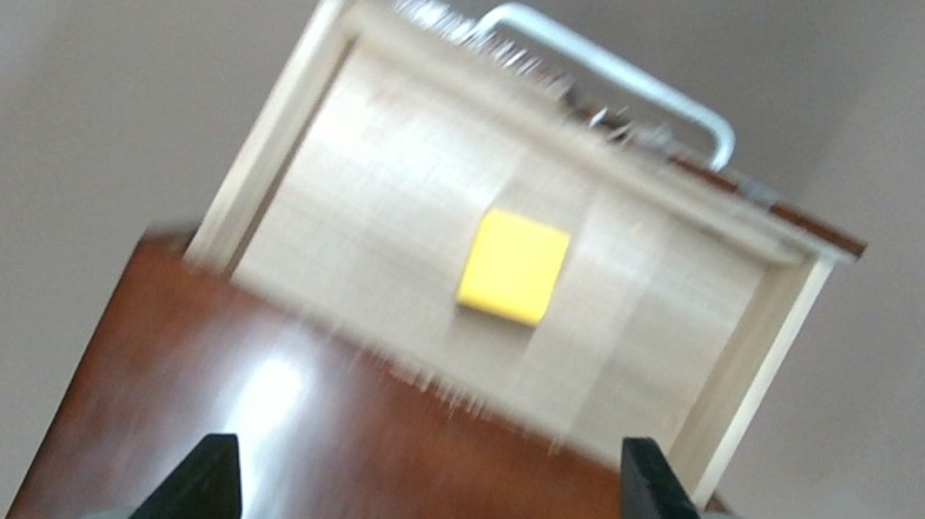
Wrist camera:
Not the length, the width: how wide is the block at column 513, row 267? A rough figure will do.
~5 centimetres
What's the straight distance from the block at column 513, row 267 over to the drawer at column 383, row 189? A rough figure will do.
~10 centimetres
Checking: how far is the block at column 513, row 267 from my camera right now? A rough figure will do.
~36 centimetres
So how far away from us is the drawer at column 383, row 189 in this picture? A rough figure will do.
~40 centimetres
